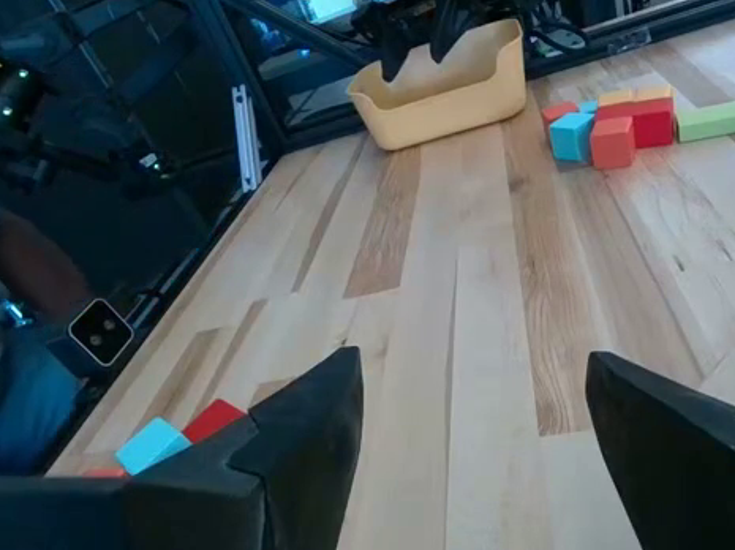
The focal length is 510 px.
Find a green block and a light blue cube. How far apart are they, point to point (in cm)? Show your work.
Green block: at (727, 119), depth ≈ 40.0 cm
Light blue cube: at (572, 128), depth ≈ 43.5 cm
Offset across the image ≈ 11.3 cm
Depth offset = 43.5 - 40.0 = 3.5 cm
Total distance = √(offset across the image² + depth offset²) = √(11.3² + 3.5²) = 11.8 cm
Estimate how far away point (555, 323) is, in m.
0.30
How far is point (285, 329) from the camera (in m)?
0.38
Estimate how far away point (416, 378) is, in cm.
29.5
